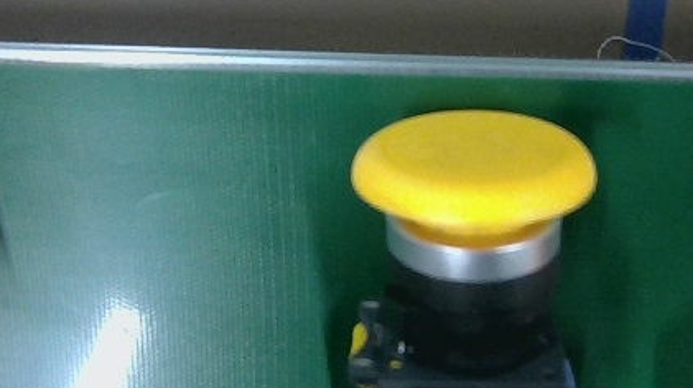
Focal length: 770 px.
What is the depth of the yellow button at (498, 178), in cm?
13.7
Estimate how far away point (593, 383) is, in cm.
15.3
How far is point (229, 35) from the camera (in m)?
0.21
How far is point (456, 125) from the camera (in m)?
0.14
